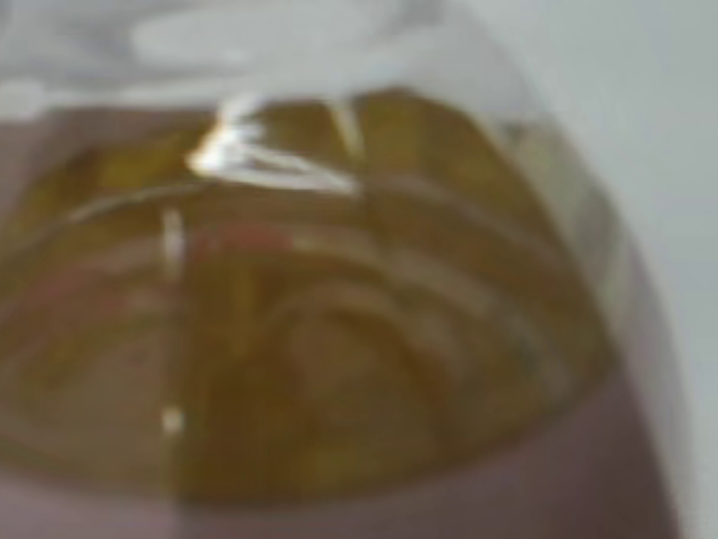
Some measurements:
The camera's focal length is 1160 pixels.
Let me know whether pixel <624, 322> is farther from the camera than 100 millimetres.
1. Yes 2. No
1
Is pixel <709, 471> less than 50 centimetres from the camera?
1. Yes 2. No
1
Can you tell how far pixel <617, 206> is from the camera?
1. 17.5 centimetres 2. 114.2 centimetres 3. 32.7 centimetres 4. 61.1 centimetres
3
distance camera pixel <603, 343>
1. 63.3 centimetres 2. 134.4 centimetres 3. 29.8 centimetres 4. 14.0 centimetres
3
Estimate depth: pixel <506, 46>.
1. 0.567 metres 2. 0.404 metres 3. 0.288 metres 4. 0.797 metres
2
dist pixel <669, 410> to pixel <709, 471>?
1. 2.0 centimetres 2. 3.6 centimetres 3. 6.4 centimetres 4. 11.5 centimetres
1
